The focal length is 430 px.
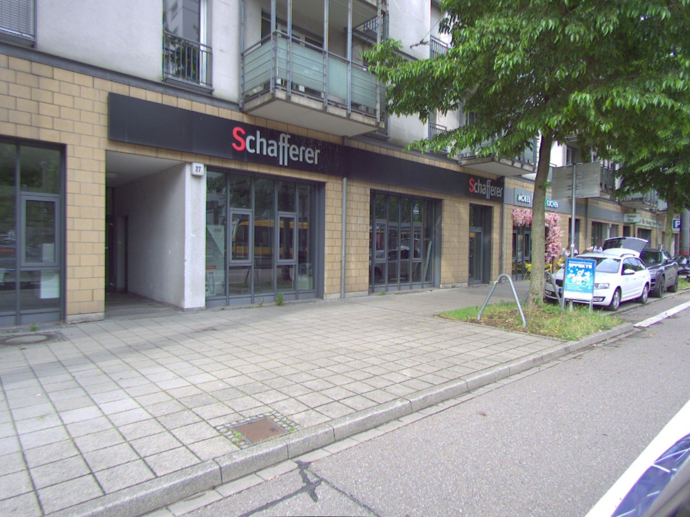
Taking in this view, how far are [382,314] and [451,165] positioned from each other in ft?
25.6

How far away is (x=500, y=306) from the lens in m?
10.2

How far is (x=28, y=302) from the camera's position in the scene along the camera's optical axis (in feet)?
27.5

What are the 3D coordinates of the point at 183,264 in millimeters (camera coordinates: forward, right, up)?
(8641, -3327, -117)

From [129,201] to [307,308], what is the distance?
5.84 meters

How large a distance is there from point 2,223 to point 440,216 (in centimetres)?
1214

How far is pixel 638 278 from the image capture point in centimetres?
1277

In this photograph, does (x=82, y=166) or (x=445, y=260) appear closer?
(x=82, y=166)

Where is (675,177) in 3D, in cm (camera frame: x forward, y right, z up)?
(2044, 1506, 359)

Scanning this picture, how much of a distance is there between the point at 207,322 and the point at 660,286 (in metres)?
15.1

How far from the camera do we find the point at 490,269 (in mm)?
17268

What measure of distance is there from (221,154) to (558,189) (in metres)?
7.77

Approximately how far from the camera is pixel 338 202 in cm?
1130

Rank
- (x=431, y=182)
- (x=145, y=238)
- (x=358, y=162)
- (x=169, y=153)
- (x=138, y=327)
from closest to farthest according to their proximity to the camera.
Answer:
(x=138, y=327)
(x=169, y=153)
(x=145, y=238)
(x=358, y=162)
(x=431, y=182)

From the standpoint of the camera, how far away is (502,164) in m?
15.3

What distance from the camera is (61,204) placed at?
23.8 ft

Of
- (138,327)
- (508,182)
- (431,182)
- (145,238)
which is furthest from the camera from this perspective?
(508,182)

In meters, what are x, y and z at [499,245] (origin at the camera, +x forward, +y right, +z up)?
(17.34, 6.08, 0.48)

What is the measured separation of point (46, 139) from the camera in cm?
677

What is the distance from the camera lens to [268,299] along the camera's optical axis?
10341 millimetres

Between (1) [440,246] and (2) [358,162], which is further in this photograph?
(1) [440,246]

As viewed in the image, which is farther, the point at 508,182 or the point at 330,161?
the point at 508,182

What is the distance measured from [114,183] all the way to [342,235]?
6.57m
